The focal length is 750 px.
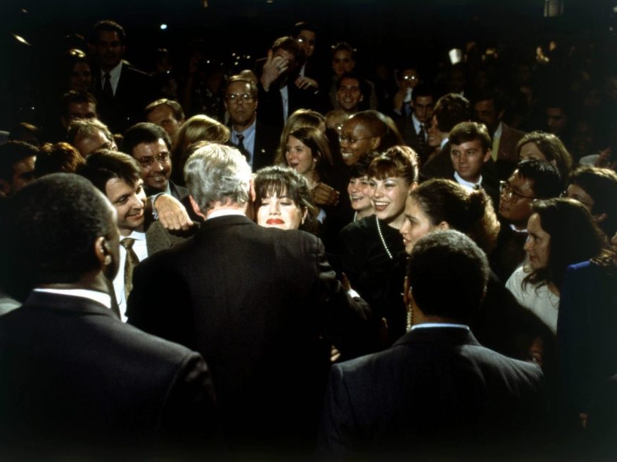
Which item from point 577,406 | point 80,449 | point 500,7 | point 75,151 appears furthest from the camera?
point 500,7

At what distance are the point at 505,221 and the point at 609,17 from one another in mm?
6076

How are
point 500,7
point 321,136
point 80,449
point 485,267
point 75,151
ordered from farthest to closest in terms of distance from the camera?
point 500,7 > point 321,136 > point 75,151 > point 485,267 > point 80,449

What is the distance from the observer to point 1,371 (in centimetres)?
162

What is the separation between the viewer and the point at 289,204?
3.50 meters

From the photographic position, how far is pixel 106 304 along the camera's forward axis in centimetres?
172

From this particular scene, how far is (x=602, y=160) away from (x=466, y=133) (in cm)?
141

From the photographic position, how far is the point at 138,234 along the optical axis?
3420 mm

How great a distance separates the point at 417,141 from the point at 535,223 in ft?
10.4

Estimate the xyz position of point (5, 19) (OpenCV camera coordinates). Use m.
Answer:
(-2.52, -1.76, 6.27)

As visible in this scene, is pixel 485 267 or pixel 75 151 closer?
pixel 485 267

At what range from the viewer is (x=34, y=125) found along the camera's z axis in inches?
237

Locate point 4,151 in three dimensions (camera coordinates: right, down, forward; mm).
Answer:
(-1796, -470, 4443)

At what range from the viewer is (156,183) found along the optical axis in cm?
412

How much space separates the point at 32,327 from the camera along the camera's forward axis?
1.63 m

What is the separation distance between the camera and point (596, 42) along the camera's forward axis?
8.45m

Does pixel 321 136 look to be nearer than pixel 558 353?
No

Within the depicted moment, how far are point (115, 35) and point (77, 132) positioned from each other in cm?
215

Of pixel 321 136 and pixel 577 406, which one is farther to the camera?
pixel 321 136

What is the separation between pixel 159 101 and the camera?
5441mm

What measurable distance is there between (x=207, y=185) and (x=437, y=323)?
3.25ft

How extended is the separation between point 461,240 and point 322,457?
70 cm

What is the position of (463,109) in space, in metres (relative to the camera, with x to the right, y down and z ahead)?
(1.20, -0.94, 5.79)
